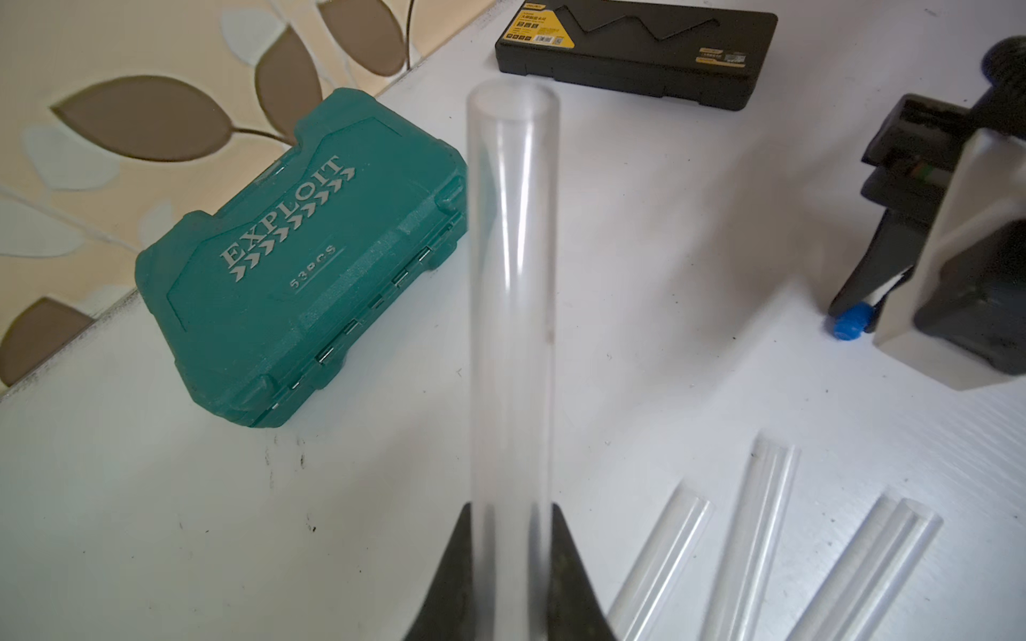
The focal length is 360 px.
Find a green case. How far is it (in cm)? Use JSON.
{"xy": [265, 283], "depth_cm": 25.3}
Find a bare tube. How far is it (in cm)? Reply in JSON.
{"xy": [860, 588], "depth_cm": 17.6}
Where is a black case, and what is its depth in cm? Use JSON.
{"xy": [653, 49], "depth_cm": 31.9}
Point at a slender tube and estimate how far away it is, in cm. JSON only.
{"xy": [685, 515], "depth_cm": 20.0}
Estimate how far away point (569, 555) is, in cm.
6.6
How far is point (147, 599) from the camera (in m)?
0.24
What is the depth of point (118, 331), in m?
0.34
